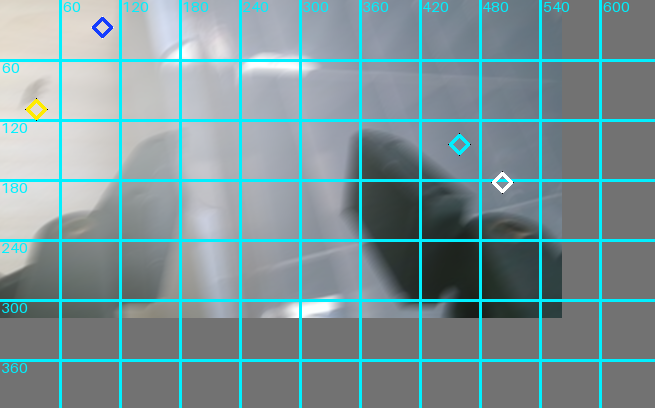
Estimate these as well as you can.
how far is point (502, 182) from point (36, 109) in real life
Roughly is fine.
About 25 centimetres.
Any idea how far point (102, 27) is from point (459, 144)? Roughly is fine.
About 21 centimetres.
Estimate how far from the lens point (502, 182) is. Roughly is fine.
About 24 centimetres.
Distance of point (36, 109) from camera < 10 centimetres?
No.
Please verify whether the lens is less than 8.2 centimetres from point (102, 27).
No.
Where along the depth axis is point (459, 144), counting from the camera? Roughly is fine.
About 24 centimetres.
